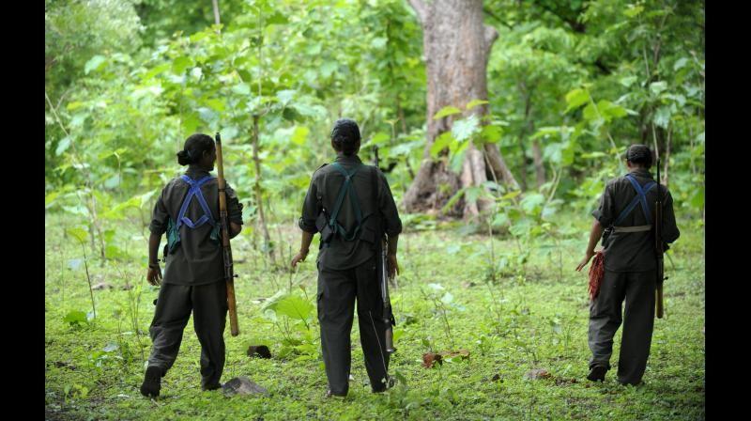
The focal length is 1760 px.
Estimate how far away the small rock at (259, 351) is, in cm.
1274.2
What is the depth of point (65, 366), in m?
12.227
